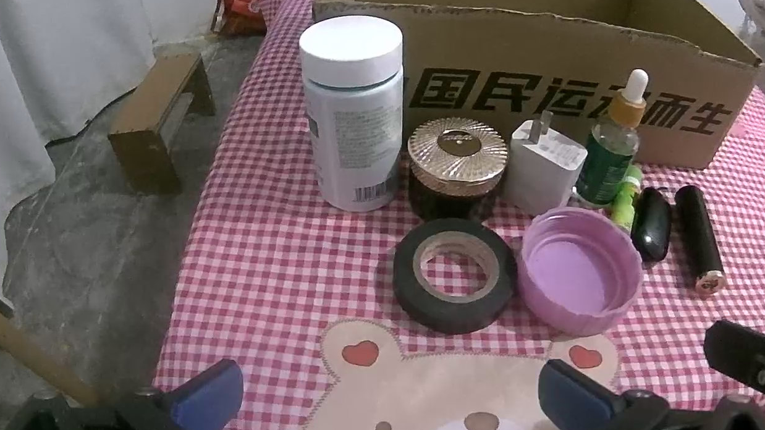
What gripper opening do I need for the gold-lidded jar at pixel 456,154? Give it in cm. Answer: 5.3 cm
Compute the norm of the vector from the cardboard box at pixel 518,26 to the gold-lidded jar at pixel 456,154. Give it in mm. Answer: 84 mm
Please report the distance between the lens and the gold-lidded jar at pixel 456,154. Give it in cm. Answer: 25.4 cm
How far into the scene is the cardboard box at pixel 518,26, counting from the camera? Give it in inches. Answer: 9.1 in
